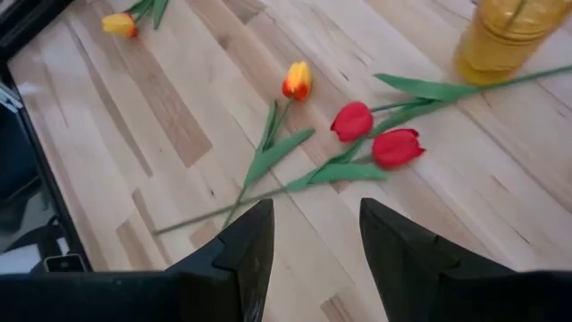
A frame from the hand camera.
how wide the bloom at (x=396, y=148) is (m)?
It measures about 0.045 m.
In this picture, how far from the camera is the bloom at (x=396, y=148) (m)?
0.286 m from the camera.
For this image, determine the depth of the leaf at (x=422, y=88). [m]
Roughly 0.303 m from the viewpoint.
